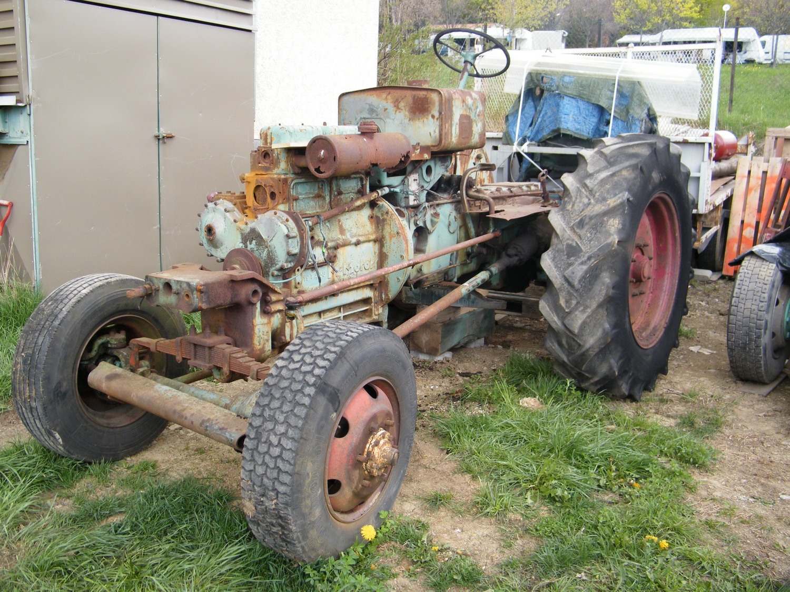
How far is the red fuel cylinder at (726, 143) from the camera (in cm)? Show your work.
Endpoints: (725, 130), (725, 159)
Physical span ≈ 32.6 cm
Span in pixels = 159 - 130 = 29 px
Focal length ≈ 670 px
Distance from the camera = focal length * physical span / span in pixels = 670 * 32.6 / 29 = 753.2 cm
